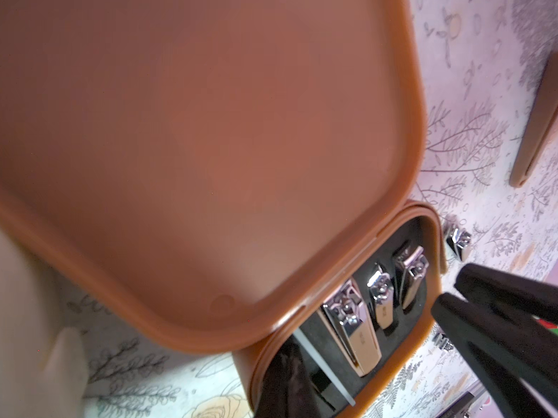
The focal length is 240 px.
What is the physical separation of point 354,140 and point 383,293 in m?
0.068

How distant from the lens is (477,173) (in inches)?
5.70

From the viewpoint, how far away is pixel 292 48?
0.066 metres

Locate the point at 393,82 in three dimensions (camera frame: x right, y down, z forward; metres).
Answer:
(0.042, -0.044, 0.087)

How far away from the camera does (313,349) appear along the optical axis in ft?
0.304

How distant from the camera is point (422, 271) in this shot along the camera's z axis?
0.113 m

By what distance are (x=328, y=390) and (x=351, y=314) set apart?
4.0cm

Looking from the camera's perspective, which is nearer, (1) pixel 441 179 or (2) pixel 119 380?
(2) pixel 119 380

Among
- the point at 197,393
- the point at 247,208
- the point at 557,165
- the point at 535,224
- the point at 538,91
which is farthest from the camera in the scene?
the point at 535,224

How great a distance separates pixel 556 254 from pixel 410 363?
0.391 m

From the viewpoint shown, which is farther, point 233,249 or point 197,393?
point 197,393

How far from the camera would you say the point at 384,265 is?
106mm

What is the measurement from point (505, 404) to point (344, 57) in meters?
0.129

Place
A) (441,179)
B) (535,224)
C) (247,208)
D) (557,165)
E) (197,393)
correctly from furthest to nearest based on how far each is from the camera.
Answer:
(535,224) → (557,165) → (441,179) → (197,393) → (247,208)

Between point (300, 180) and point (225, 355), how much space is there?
7.3 cm

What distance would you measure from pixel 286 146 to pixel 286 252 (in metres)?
0.033

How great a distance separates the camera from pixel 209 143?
6.3 centimetres

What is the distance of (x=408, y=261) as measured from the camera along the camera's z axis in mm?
110

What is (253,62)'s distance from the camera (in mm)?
63

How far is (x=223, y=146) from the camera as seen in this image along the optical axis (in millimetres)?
65

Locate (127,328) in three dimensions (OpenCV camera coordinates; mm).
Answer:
(-46, 34, 74)

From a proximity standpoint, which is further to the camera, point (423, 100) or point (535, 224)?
point (535, 224)

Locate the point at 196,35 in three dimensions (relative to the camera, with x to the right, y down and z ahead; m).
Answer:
(-0.019, -0.037, 0.056)
